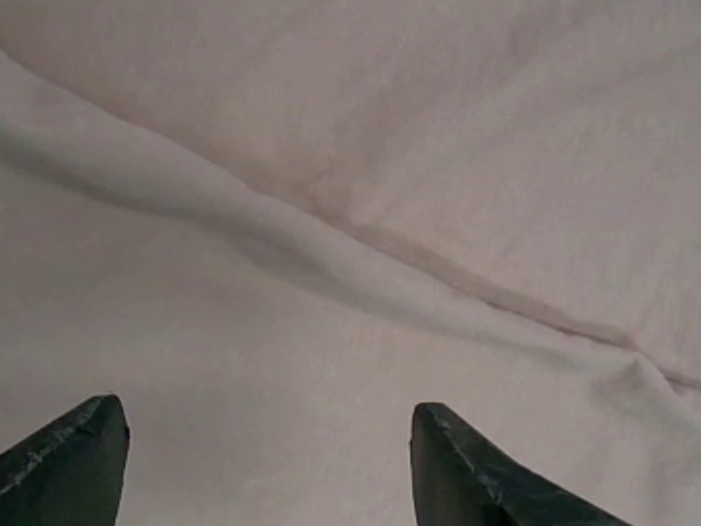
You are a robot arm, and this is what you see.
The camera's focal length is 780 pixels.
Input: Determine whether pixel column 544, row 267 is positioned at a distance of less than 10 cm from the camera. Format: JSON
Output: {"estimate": false}
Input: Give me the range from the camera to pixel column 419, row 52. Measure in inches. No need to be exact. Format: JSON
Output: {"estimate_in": 7}
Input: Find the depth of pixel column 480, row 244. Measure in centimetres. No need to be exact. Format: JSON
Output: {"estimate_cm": 21}
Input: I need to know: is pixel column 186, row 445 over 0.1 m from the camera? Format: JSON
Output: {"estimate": true}
